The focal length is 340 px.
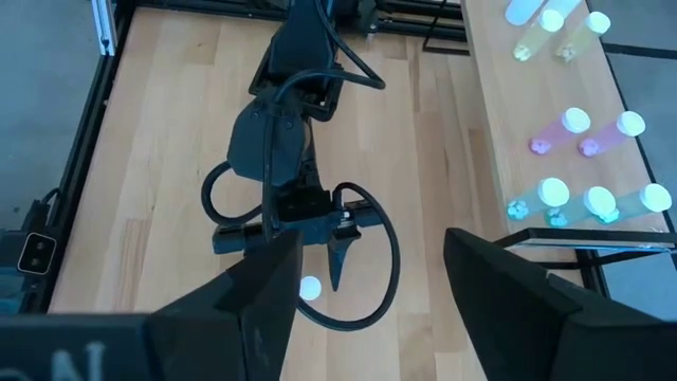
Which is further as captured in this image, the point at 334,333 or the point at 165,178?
the point at 165,178

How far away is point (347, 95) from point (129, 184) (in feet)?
1.161

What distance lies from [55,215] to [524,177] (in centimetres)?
57.9

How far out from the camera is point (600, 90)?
0.450m

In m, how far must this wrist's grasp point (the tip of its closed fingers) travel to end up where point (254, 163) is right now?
0.191

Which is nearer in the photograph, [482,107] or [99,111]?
[482,107]

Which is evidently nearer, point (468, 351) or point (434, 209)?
point (468, 351)

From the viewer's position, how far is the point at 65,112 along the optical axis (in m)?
1.251

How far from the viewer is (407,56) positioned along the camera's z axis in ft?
2.033

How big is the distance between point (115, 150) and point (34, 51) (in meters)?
1.294

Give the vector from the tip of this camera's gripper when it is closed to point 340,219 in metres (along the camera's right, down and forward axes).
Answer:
(-0.008, 0.011, 0.211)

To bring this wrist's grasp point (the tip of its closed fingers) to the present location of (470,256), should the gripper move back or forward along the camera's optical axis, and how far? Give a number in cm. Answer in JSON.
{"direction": "back", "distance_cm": 2.1}

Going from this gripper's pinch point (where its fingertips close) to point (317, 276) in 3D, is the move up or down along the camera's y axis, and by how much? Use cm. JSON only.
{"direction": "down", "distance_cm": 10.1}

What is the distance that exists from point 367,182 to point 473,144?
0.199m

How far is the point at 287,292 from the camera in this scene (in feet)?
0.300

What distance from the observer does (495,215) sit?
0.529 meters

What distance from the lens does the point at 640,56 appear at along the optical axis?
1.959 m

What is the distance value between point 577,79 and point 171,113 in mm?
576

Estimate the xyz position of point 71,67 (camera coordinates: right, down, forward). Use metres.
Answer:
(-1.035, -0.467, 1.316)

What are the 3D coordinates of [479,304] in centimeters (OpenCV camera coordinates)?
(3.5, 2.9, 8.3)

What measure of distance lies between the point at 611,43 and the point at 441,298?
2309mm

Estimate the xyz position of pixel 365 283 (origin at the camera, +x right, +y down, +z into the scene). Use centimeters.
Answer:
(3.8, 13.0, 46.6)

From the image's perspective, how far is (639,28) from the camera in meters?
2.051

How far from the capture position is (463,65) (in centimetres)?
63.0

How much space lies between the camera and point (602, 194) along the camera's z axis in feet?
1.044
